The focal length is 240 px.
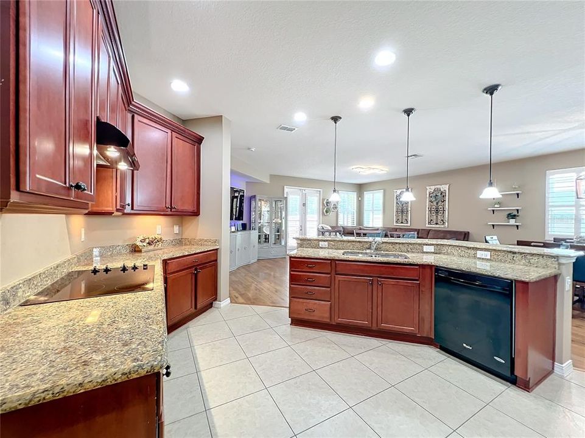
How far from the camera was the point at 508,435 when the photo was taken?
59.4 inches

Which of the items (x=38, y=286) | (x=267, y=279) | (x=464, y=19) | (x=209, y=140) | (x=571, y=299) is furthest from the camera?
(x=267, y=279)

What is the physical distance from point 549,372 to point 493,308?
31.0 inches

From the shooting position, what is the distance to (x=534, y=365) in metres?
1.95

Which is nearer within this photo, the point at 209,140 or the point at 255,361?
the point at 255,361

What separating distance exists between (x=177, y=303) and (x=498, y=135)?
547 cm

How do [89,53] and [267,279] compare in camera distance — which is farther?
[267,279]

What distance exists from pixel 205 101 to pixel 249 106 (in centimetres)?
55

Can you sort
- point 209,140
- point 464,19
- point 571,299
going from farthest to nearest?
point 209,140, point 571,299, point 464,19

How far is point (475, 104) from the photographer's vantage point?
9.78 ft

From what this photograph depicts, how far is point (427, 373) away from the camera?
82.7 inches

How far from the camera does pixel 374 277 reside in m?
2.66

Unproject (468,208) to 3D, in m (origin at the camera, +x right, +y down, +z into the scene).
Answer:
(4.78, -0.27, 6.62)

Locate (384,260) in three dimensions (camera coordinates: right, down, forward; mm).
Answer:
(987, 448, 2619)

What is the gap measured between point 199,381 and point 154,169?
2.29 m

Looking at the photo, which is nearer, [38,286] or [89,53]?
[89,53]

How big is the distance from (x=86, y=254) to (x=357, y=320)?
283 cm

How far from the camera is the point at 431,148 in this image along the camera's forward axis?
4922 millimetres

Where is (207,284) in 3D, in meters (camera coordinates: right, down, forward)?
(-1.14, 0.88, 3.29)

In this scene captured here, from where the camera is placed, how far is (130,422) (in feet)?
2.57

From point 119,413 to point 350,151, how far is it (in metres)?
5.23

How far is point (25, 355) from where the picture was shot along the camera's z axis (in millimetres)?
785

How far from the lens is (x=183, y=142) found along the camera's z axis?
327 centimetres
